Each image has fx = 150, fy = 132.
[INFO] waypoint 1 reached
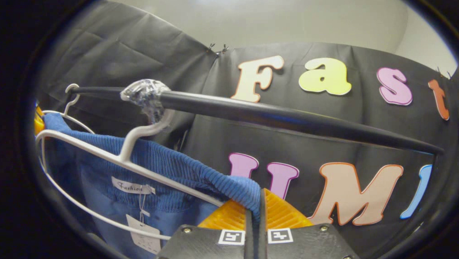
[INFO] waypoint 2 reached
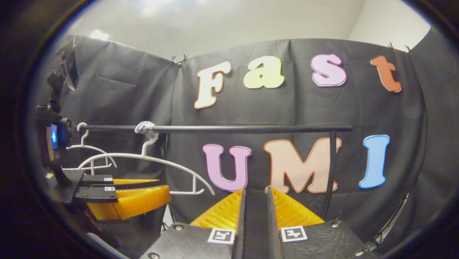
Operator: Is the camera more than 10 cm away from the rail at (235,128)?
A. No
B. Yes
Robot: B. Yes
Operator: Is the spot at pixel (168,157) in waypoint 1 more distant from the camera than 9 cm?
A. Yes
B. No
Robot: A. Yes
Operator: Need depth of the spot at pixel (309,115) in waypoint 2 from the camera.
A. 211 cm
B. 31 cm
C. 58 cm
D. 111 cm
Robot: C. 58 cm
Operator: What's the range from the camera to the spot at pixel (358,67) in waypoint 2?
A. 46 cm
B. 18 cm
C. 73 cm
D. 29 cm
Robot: A. 46 cm
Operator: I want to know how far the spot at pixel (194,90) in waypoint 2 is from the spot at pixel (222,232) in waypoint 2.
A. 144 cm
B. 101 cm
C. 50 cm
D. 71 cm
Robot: B. 101 cm
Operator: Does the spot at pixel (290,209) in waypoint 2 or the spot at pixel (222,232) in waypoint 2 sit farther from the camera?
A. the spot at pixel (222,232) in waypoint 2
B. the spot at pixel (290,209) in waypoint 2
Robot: B. the spot at pixel (290,209) in waypoint 2
